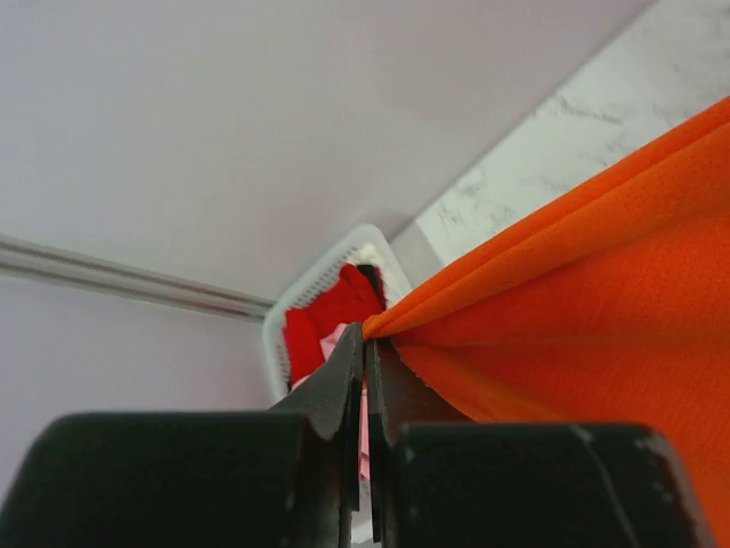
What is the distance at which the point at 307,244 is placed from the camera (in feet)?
2.157

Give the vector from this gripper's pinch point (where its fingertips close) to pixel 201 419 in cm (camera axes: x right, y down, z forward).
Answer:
(-1.1, -0.8, -11.5)

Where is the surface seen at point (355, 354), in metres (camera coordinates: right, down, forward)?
(-0.004, 0.020, 0.111)

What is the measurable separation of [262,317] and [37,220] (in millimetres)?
336

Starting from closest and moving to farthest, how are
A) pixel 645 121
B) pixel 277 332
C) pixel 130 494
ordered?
pixel 130 494 < pixel 645 121 < pixel 277 332

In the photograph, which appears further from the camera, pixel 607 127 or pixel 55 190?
pixel 607 127

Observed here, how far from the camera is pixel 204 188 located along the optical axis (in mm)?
515

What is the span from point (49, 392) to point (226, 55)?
36.7 centimetres

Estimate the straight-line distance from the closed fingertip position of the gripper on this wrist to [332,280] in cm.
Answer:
51.7

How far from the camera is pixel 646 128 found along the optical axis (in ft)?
1.660

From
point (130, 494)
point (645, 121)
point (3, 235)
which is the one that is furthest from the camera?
point (645, 121)

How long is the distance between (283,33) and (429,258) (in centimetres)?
36.0

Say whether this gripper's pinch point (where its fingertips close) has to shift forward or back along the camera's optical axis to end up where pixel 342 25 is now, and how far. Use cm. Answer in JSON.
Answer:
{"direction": "forward", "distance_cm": 27.7}

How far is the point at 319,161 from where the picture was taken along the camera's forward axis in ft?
1.788

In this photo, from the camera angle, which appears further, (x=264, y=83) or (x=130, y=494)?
(x=264, y=83)

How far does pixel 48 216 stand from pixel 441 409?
531 millimetres

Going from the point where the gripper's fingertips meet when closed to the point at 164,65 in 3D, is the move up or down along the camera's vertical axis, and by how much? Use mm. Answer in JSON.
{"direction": "up", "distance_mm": 206}

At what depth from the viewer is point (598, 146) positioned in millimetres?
537

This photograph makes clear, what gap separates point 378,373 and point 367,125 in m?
0.475

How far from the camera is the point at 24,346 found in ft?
1.449

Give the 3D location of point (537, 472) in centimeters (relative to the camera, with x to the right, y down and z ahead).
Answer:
(1.2, 1.4, 3.1)

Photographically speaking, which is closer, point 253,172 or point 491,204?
point 253,172

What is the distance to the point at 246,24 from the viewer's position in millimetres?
394

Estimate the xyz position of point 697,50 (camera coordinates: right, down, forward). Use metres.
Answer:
(0.362, -0.249, 0.491)

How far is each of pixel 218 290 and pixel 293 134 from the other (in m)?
0.277

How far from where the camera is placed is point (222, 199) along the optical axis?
0.535 meters

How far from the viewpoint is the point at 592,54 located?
22.30 inches
